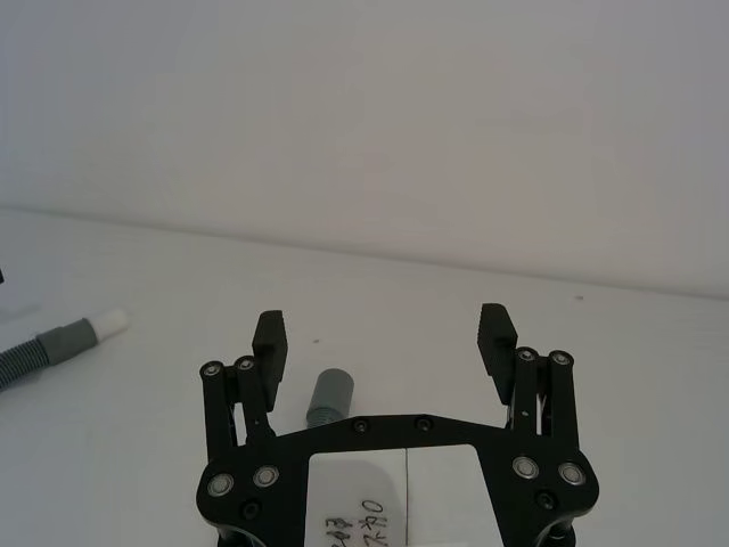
Operator: How far do you reckon the spot at pixel (x=445, y=188) is from the spot at pixel (x=114, y=340), in mm? Answer in JSON.
Robot: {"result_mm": 355}
Operator: How far do you reckon the spot at pixel (x=72, y=156) is from the spot at pixel (x=128, y=417), in mm? Answer in JSON.
Robot: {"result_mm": 375}
Operator: How far do you reckon the spot at pixel (x=706, y=57) is from the spot at pixel (x=140, y=129), in mm? Answer in JSON.
Robot: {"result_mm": 566}
